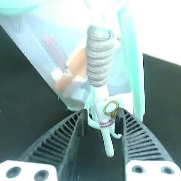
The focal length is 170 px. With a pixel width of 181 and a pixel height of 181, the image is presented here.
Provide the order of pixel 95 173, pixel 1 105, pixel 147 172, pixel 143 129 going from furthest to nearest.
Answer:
pixel 1 105 > pixel 95 173 > pixel 143 129 > pixel 147 172

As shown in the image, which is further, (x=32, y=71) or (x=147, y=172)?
(x=32, y=71)

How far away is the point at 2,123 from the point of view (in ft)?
0.91

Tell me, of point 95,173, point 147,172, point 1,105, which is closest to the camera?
point 147,172

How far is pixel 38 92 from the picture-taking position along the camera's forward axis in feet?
1.09

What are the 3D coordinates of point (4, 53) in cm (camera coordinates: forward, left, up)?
(44.0, 21.6, 9.3)

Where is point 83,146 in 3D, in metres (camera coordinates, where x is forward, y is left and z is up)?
(0.245, 0.010, -0.081)

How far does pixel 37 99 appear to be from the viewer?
0.32 metres

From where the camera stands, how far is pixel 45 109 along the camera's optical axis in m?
0.30

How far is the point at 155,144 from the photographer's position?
92mm

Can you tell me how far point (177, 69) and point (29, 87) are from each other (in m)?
0.32

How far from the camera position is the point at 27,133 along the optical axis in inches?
10.36

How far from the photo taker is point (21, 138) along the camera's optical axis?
10.15 inches

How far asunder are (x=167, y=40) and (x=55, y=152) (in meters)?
0.35

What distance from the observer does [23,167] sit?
0.08 meters

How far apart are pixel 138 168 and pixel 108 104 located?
5.7cm

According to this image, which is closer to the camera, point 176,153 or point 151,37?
point 176,153

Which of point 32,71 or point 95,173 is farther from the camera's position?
point 32,71

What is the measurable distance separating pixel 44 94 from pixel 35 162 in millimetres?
252

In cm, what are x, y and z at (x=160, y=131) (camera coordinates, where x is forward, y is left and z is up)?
(25.9, -10.8, -6.4)

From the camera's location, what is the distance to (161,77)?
35.6cm

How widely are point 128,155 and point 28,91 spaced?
0.28 metres
